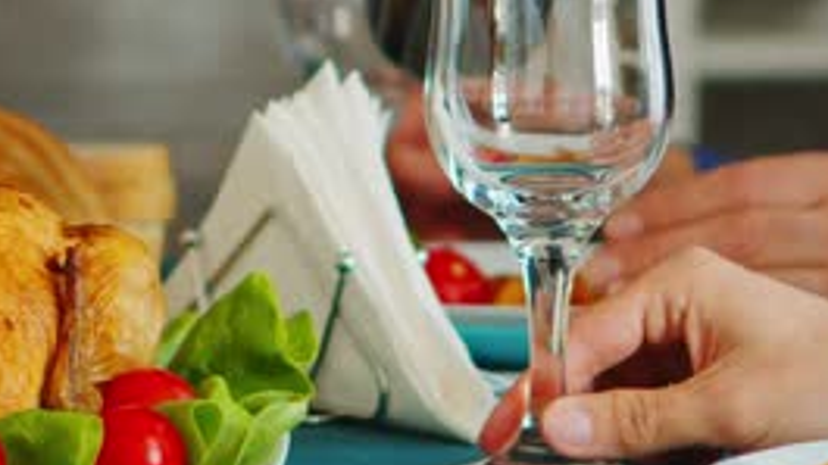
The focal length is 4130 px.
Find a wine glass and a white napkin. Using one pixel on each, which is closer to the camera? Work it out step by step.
Wine glass: at (545, 138), depth ≈ 130.8 cm
White napkin: at (307, 248), depth ≈ 144.9 cm
Compare the depths: 130.8 < 144.9
Closer to the camera: wine glass
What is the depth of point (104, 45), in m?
3.071
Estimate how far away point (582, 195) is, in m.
1.317
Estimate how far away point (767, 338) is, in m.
1.336
